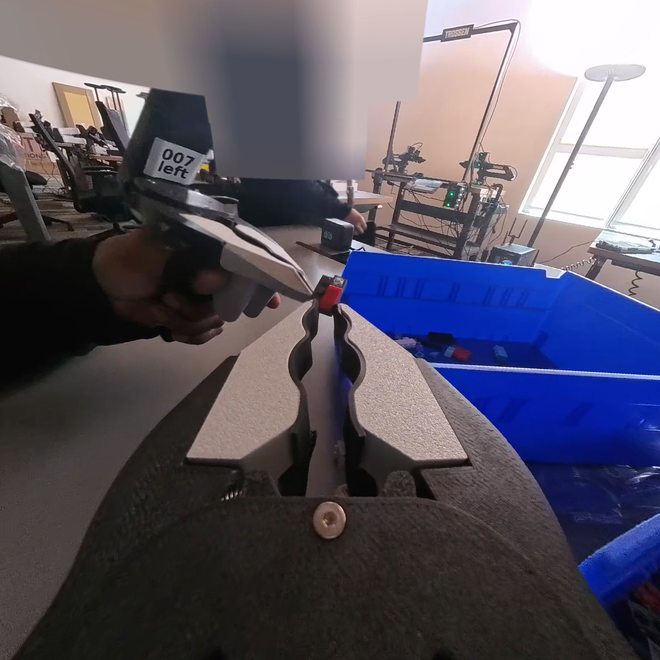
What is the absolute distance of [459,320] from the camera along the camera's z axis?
1.208ft

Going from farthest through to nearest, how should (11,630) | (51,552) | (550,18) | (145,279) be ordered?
(550,18) > (145,279) > (51,552) > (11,630)

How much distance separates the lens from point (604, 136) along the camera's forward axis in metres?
2.63

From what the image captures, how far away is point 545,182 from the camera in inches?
119.71

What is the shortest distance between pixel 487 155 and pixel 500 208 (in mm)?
505

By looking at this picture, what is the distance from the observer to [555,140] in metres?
2.87

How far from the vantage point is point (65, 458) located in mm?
189

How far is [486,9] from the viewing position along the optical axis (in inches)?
110.56

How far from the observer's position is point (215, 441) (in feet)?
0.22

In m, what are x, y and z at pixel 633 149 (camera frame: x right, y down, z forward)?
(2.792, -1.662, 2.548)

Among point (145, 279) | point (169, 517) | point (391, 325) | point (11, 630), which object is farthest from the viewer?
point (391, 325)

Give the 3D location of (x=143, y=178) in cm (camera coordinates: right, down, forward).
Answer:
(-13.4, -10.9, 19.8)

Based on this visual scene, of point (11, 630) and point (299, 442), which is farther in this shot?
point (11, 630)

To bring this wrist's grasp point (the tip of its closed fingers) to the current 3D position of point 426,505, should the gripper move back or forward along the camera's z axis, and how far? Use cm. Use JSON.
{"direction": "back", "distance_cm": 10.0}

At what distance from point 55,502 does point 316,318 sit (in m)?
0.20

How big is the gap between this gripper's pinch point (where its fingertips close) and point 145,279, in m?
0.16

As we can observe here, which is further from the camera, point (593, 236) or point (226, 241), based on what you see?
point (593, 236)

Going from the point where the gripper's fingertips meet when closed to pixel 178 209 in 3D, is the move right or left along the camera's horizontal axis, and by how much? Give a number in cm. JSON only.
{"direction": "left", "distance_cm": 9.8}

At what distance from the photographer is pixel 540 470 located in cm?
21.6

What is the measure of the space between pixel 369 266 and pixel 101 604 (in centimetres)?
32.4

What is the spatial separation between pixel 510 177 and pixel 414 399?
325.3 cm

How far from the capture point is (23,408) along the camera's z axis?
0.714 feet

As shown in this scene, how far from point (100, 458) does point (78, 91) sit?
7090mm

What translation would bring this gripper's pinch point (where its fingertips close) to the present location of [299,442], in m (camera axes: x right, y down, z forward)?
(-0.006, 0.044, -0.080)

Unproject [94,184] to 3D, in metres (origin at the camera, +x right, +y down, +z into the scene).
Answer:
(-2.227, -1.381, 2.621)

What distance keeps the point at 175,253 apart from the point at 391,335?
0.858 feet

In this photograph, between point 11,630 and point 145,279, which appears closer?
point 11,630
